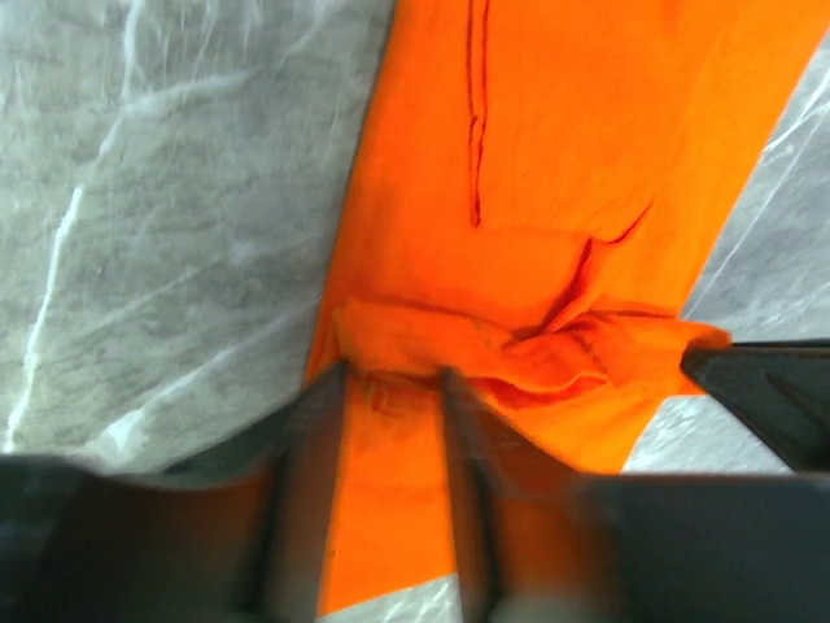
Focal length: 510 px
Q: gripper to the orange cloth near (x=558, y=155): go left or go right?
a. right
b. left
A: a. right
Q: What advance is still needed to bring the fingertips level with the orange cloth near (x=558, y=155)?
a. 1.7 inches
b. 2.8 inches
A: b. 2.8 inches
